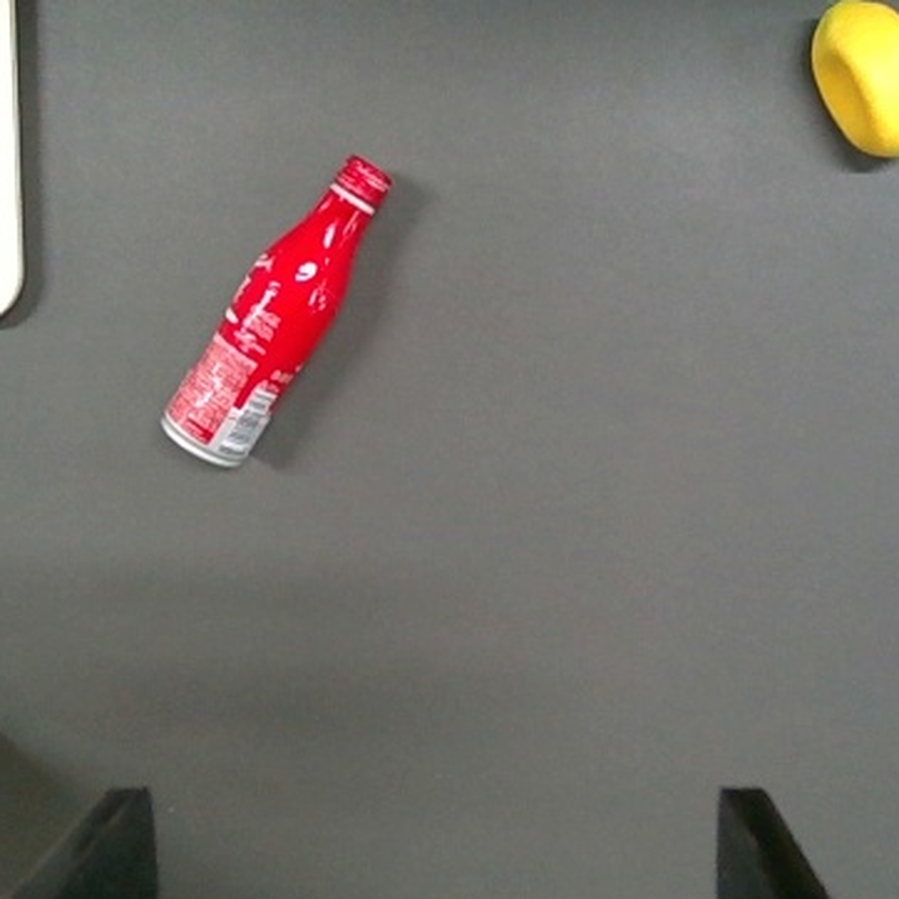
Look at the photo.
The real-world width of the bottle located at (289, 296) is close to 2 in.
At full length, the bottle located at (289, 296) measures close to 7 in.
